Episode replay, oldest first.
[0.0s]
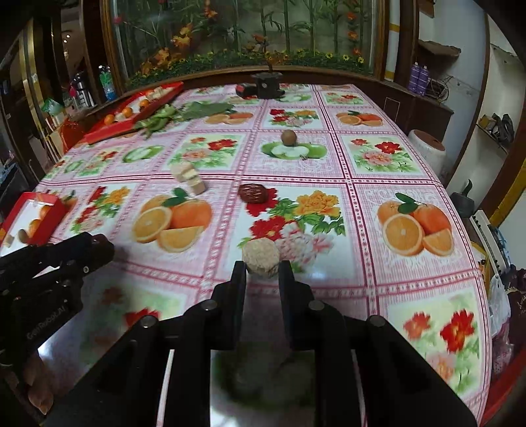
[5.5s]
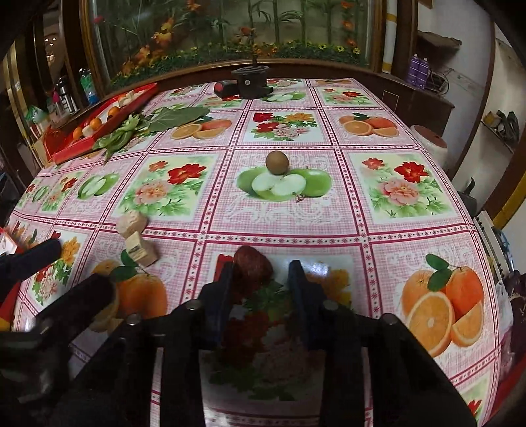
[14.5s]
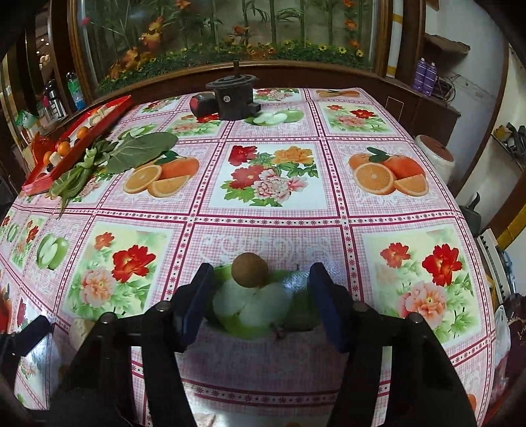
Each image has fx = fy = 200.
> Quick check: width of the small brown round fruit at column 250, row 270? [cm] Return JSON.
{"answer_cm": 2.0}
